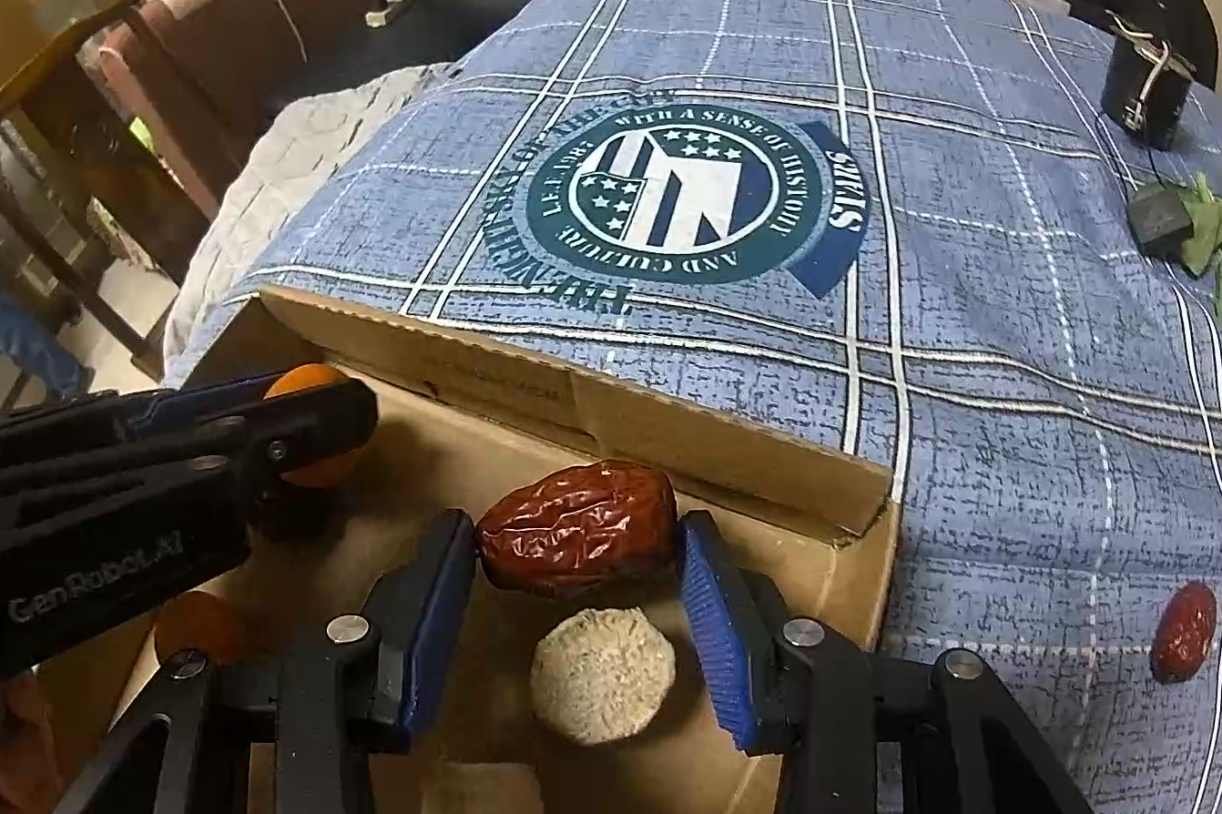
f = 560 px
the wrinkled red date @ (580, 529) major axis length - 41mm
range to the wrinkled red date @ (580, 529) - 109mm
